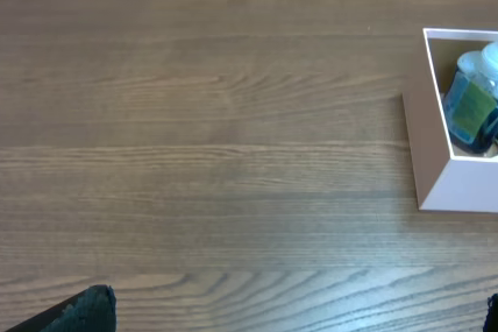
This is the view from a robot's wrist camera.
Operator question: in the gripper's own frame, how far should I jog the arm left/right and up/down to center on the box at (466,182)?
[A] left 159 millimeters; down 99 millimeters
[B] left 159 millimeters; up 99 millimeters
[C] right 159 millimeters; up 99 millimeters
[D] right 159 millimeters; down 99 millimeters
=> D
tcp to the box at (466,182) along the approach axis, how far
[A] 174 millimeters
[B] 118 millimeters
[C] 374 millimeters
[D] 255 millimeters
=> D
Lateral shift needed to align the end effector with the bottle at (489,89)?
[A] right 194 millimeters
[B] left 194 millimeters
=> A
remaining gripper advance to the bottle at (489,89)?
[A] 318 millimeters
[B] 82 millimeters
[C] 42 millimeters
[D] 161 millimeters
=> A
